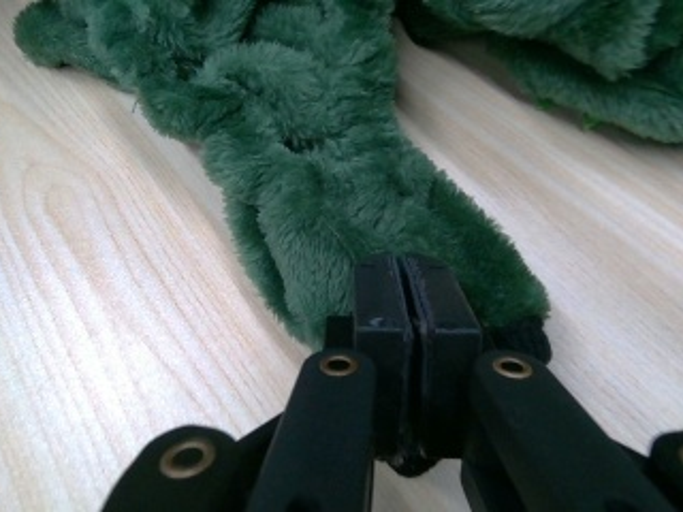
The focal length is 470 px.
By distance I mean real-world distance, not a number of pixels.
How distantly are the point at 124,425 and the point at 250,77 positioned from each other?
0.329 feet

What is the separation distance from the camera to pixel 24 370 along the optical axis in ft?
0.42

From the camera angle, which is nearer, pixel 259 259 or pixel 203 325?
pixel 259 259

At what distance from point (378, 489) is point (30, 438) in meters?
0.09

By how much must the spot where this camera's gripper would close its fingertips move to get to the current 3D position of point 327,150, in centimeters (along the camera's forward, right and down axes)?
(1.0, -1.5, -3.4)

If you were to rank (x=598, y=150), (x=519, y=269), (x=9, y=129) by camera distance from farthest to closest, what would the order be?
(x=9, y=129)
(x=598, y=150)
(x=519, y=269)

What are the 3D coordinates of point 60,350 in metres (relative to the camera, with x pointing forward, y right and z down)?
(0.129, -0.078, 0.026)

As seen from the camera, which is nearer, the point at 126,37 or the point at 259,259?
the point at 259,259

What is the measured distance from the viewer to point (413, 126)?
15.0 centimetres

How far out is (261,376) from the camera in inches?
4.78

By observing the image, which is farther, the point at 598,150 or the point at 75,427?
the point at 598,150

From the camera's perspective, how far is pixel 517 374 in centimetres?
6.7

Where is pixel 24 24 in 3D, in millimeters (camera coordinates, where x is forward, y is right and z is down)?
(170, -115, -84)

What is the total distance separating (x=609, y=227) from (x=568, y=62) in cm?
5.2

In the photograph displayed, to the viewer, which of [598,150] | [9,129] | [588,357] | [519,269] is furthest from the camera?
[9,129]

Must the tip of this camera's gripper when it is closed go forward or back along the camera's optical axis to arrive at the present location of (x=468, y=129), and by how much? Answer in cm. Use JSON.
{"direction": "forward", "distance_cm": 3.6}

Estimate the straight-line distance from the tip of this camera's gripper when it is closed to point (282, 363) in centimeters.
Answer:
3.6

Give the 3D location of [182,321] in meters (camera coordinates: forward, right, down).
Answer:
(0.130, -0.044, 0.018)

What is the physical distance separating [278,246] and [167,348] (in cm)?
5.0

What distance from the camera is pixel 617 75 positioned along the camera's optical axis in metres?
0.13

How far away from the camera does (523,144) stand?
14.4cm

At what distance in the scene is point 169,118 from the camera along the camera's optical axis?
119 mm

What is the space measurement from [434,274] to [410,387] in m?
0.02

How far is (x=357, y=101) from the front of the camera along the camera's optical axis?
13.0cm

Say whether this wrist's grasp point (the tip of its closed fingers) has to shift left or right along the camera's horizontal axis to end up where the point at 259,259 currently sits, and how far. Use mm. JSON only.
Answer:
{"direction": "left", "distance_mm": 30}

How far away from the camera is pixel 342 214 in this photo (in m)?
0.11

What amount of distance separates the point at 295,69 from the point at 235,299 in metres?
0.07
